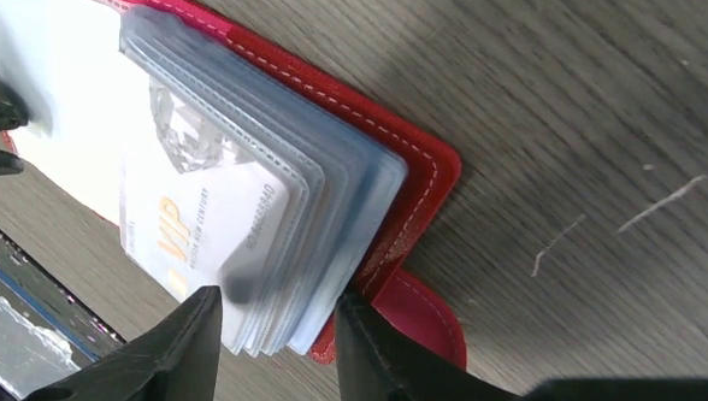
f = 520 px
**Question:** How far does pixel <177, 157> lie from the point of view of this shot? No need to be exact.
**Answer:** Roughly 12 cm

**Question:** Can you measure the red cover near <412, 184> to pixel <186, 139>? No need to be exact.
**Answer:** Roughly 5 cm

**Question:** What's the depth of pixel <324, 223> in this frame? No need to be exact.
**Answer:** Roughly 11 cm

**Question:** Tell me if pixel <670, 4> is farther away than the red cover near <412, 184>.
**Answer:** Nope

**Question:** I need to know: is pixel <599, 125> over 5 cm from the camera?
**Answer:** Yep

